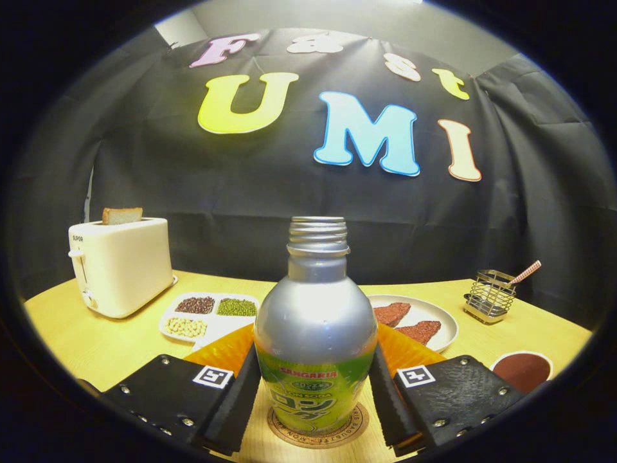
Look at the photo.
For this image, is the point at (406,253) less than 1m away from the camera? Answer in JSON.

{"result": true}

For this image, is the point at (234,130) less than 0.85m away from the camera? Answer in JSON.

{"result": true}

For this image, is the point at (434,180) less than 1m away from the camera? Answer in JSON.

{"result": true}

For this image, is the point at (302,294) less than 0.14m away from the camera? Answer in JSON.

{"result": true}

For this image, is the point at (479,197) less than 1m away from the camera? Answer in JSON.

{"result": true}

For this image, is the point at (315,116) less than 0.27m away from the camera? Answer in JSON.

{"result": false}

